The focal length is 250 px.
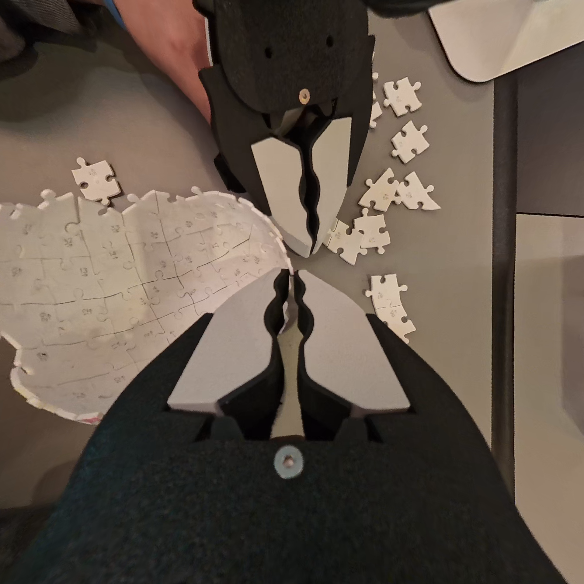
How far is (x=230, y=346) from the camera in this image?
7.9 cm

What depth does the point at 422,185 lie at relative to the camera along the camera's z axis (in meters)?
0.222

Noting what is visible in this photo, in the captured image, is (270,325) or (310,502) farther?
(270,325)

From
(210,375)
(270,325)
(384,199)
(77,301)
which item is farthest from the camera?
(384,199)

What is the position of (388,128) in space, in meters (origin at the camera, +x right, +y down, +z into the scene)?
(0.087, -0.147, 0.219)

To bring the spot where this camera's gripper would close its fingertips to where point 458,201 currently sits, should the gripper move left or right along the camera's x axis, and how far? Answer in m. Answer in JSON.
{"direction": "right", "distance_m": 0.154}

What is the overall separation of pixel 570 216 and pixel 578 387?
16.5cm

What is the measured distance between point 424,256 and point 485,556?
0.711 ft

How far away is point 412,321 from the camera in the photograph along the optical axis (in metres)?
0.220

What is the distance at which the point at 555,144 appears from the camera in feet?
0.774

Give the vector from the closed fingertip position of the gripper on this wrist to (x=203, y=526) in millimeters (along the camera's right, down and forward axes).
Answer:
(-14, 50, -102)

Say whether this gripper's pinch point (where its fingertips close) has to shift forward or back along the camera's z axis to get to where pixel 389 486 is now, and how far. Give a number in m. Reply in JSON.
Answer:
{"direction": "back", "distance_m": 0.097}

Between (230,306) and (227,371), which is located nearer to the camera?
(227,371)

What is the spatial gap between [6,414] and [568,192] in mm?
520

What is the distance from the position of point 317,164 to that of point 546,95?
0.885 feet

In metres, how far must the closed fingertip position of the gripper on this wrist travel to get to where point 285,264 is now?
0.007

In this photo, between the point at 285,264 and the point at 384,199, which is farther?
the point at 384,199

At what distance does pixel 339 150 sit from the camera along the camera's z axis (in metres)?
0.148

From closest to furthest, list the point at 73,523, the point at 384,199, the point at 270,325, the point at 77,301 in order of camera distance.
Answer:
the point at 73,523 < the point at 270,325 < the point at 77,301 < the point at 384,199

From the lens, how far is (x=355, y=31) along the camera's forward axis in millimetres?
113

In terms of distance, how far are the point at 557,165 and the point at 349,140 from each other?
9.45 inches

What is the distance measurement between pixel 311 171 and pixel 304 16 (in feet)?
0.208

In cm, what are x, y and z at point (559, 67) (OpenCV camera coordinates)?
(25.9, -21.7, 23.7)

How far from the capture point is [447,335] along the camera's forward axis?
0.732ft

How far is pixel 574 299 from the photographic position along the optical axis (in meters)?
0.237

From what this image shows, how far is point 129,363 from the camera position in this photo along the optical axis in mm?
153

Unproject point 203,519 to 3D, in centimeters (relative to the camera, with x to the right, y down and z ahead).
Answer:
(-1.5, 3.9, 4.2)
